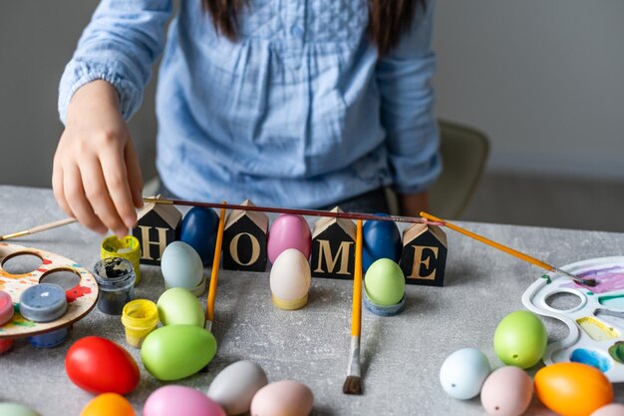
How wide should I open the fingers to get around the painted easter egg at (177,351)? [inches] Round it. 2 in
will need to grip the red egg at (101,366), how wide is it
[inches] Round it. 2 in
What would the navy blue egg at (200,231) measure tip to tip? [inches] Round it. 2 in
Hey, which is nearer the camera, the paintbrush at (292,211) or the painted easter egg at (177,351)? the painted easter egg
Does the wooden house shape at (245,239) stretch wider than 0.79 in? yes
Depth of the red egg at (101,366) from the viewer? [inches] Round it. 37 in
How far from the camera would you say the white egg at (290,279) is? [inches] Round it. 41 in
